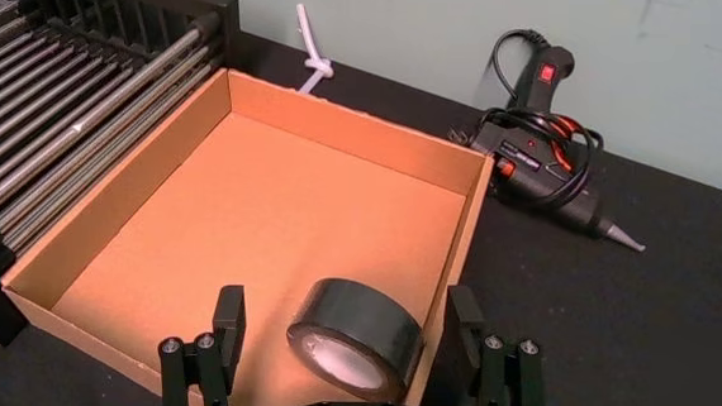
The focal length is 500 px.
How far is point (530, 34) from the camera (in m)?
0.36
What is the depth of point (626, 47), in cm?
34.4
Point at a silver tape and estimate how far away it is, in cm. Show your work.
Position in the image: (356, 335)
Opposite edges: (300, 309), (415, 366)
Size in pixels = √((415 - 300)² + (366 - 309)²) = 128 px
True size ≈ 5.4 cm
Depth = focal length · true size / size in pixels = 500 · 5.4 / 128 = 21.1 cm
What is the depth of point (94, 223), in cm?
28.0
